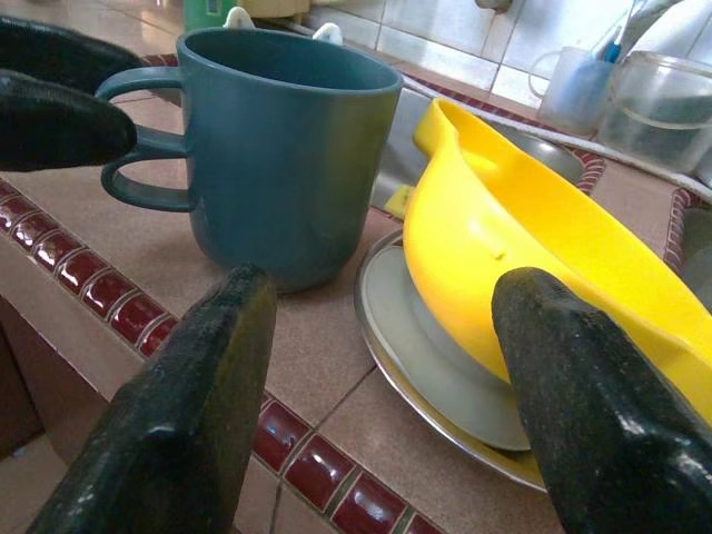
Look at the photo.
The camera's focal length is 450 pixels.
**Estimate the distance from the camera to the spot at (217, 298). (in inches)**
3.2 inches

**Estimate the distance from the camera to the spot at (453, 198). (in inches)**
5.4 inches

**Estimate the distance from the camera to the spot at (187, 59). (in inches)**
5.8 inches

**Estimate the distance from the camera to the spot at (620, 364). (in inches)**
2.4 inches

